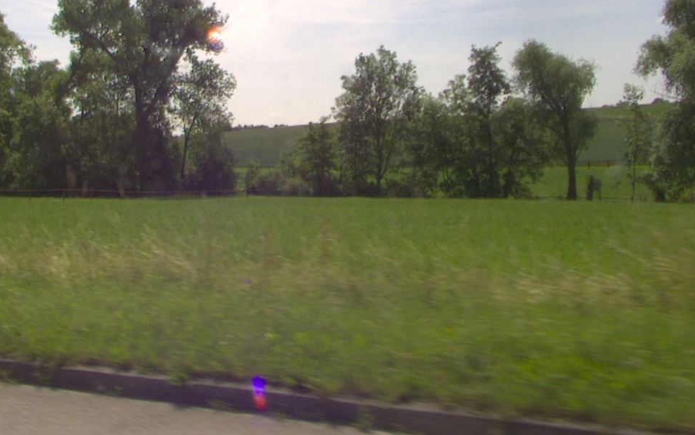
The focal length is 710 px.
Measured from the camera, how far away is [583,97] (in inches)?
3055

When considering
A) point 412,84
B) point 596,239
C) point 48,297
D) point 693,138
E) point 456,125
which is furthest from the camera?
point 412,84

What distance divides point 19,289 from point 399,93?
7503cm

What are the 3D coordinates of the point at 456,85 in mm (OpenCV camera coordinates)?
(10854, -13215, 75246)

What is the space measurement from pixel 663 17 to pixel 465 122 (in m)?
20.2

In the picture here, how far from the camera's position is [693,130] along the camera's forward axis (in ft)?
210

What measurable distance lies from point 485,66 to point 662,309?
72713mm

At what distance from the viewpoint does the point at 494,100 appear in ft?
249

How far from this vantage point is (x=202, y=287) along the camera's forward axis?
6.88m

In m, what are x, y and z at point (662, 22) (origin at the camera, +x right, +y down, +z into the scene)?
(28.19, -17.21, 69.27)

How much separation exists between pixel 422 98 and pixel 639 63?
19.8m

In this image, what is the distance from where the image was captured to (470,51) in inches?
3042

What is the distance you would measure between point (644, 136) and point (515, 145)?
1144 cm

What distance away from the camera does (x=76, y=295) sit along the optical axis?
644 centimetres

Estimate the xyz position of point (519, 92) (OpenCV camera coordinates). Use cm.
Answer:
(1669, -1201, 7342)

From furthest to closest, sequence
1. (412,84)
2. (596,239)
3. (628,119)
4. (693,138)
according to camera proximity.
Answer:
(412,84) > (628,119) > (693,138) > (596,239)

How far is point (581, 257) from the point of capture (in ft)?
60.3

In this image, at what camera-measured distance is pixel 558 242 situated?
75.7 feet

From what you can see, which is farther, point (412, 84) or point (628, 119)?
point (412, 84)

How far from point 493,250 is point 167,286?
552 inches

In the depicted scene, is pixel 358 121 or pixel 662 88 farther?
pixel 358 121

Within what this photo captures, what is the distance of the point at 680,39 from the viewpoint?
2524 inches

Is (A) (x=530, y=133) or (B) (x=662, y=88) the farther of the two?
(A) (x=530, y=133)
